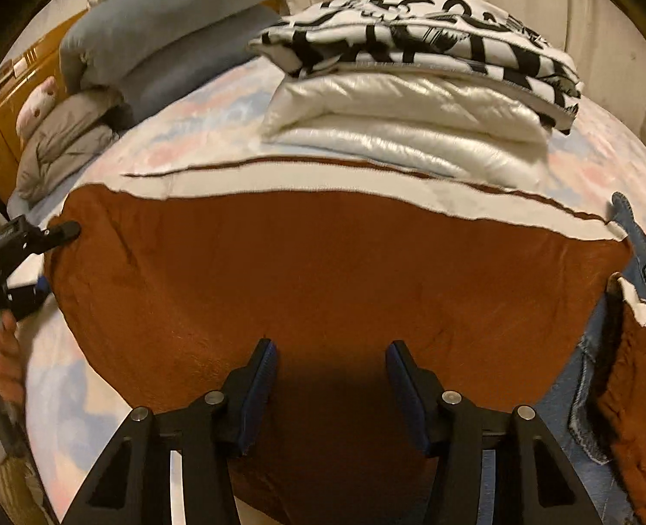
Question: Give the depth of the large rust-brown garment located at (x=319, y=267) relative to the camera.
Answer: 15.7 centimeters

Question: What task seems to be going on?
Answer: Someone seems to be folding or sorting clothes on a bed using grippers.

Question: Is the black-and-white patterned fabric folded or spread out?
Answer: It is folded.

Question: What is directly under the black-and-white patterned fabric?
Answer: A shiny white folded item is under it.

